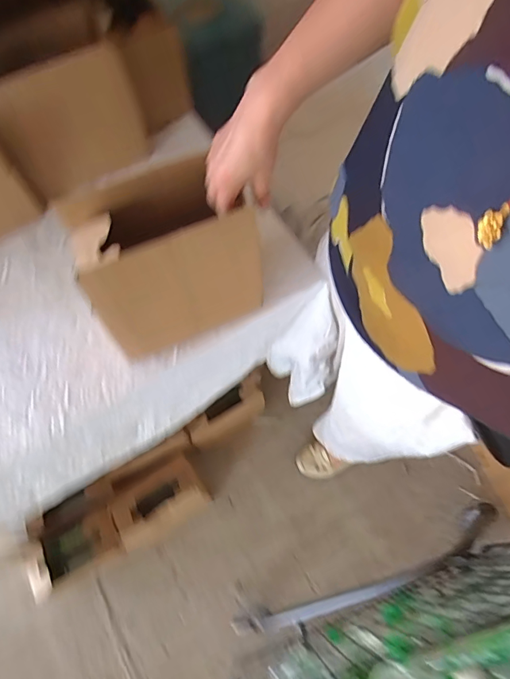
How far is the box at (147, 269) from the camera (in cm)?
58.4
